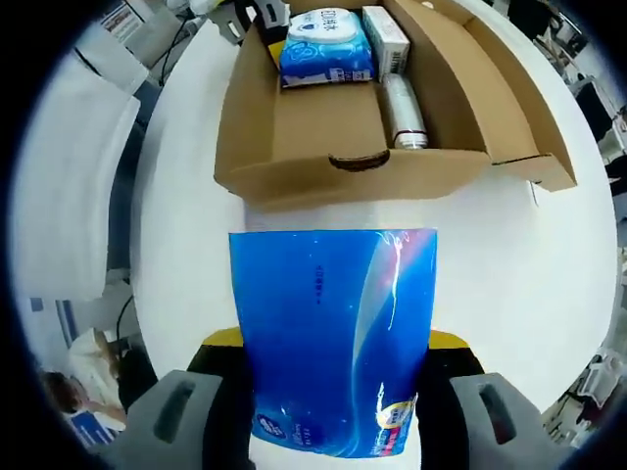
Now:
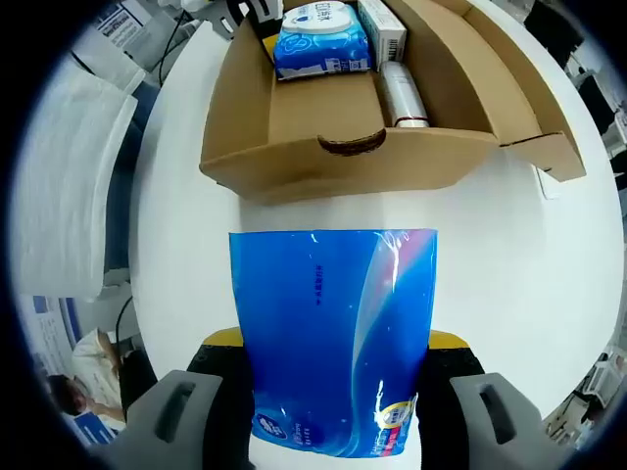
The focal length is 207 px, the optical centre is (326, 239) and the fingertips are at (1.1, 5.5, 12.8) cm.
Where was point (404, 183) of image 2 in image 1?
[404, 193]
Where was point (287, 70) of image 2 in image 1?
[292, 78]
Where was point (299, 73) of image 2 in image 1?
[303, 82]
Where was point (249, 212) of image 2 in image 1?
[253, 216]
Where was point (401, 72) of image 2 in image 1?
[402, 85]
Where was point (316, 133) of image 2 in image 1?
[325, 150]
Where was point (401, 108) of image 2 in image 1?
[401, 121]
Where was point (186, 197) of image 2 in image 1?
[189, 199]
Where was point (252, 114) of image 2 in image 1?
[258, 122]
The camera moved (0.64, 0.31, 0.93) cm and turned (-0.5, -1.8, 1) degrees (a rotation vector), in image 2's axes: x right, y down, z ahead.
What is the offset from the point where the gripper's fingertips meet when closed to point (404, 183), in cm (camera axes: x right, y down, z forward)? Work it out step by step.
Match in image 1: (404, 193)
Lens distortion: small
With the camera's turn undone = (404, 193) rotated by (0.5, 1.8, -1) degrees = (411, 189)
Shift in x = 411 - 404 = 7 px, too small to triangulate
Estimated depth ≈ 14.0 cm
Right of the camera ≈ 5.6 cm
Down from the camera ≈ -4.1 cm
From the fingertips = (right, down, depth) - fingertips = (5.6, -4.1, 14.0) - (1.1, 5.5, 12.8) = (4.5, -9.6, 1.2) cm
Would closing now pinch that exact spot? no
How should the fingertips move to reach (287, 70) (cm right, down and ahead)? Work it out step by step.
Match in image 1: (292, 78)
Lens distortion: too large to triangulate
Estimated depth ≈ 15.9 cm
Right of the camera ≈ -4.1 cm
Down from the camera ≈ -17.5 cm
From the fingertips = (right, down, depth) - fingertips = (-4.1, -17.5, 15.9) - (1.1, 5.5, 12.8) = (-5.2, -23.0, 3.1) cm
Would closing now pinch that exact spot? no
